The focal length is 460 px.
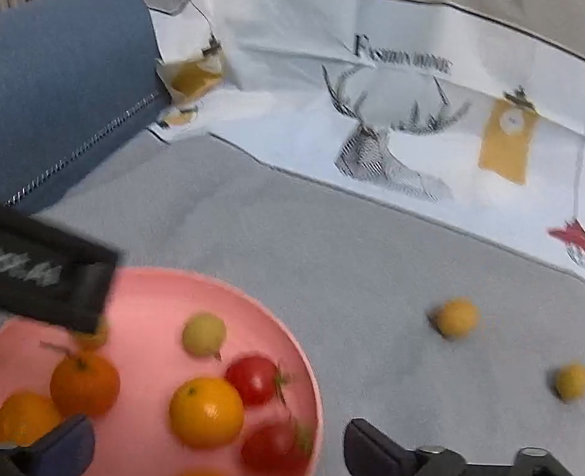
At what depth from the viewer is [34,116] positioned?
33.1cm

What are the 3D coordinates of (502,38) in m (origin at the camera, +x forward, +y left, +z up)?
(0.462, -0.247, 0.235)

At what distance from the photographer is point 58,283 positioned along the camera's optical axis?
0.249 feet

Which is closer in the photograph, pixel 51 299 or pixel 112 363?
pixel 51 299

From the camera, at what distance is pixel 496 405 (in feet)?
0.89

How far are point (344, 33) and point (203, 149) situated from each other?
0.23 meters

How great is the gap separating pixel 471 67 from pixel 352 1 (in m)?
0.15

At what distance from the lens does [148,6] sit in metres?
0.49

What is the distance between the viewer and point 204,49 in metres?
0.49

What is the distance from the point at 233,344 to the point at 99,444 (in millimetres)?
100

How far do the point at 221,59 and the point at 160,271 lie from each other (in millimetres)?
342

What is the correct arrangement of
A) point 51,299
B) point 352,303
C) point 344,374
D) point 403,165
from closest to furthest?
point 51,299, point 344,374, point 352,303, point 403,165

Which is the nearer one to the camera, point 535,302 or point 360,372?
point 360,372

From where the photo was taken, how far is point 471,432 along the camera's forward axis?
9.96 inches

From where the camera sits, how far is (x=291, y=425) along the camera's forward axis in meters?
0.22

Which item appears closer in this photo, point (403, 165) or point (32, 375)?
point (32, 375)

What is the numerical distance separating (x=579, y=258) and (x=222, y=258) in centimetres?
35.5

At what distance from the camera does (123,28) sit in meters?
0.43

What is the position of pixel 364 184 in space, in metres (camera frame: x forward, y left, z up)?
(0.451, -0.071, 0.053)

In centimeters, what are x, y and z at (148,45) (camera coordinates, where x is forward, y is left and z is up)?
(46.5, 14.9, 21.8)

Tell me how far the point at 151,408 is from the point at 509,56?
0.51 m

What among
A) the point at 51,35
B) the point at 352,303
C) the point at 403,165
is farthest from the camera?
the point at 403,165

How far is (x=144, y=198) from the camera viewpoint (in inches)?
14.86
